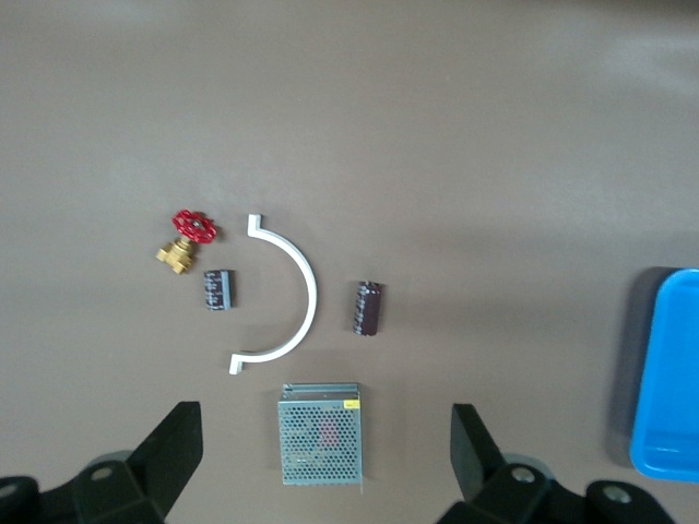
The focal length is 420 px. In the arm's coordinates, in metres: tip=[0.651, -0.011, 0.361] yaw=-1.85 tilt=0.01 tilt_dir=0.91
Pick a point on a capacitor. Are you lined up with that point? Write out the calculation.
Capacitor: at (367, 308)
Spot straight below the gripper: (348, 292)
Error right in the picture ≈ 0.022 m
Error up in the picture ≈ -0.016 m
Picture right, in the arm's axes = (cos(yaw), sin(yaw)) = (cos(-1.85), sin(-1.85)) = (-0.276, -0.961)
Picture up, in the arm's axes = (-sin(yaw), cos(yaw)) = (0.961, -0.276)
Move = error right · picture right + error up · picture up = 0.022 · (-0.276, -0.961) + (-0.016) · (0.961, -0.276) = (-0.021, -0.017) m
New position = tip + move = (0.651, -0.011) + (-0.021, -0.017) = (0.630, -0.028) m
Length of the move = √((-0.021)² + (-0.017)²) = 0.027 m
Lined up (within 0.02 m)? 0.027 ≥ 0.02, so no
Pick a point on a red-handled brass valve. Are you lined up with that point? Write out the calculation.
Red-handled brass valve: at (198, 229)
Spot straight below the gripper: (348, 292)
Error right in the picture ≈ -0.170 m
Error up in the picture ≈ 0.081 m
Picture right, in the arm's axes = (cos(yaw), sin(yaw)) = (cos(-1.85), sin(-1.85)) = (-0.276, -0.961)
Picture up, in the arm's axes = (-sin(yaw), cos(yaw)) = (0.961, -0.276)
Move = error right · picture right + error up · picture up = -0.170 · (-0.276, -0.961) + 0.081 · (0.961, -0.276) = (0.125, 0.141) m
New position = tip + move = (0.651, -0.011) + (0.125, 0.141) = (0.776, 0.130) m
Length of the move = √(0.125² + 0.141²) = 0.188 m
Lined up (within 0.02 m)? 0.188 ≥ 0.02, so no
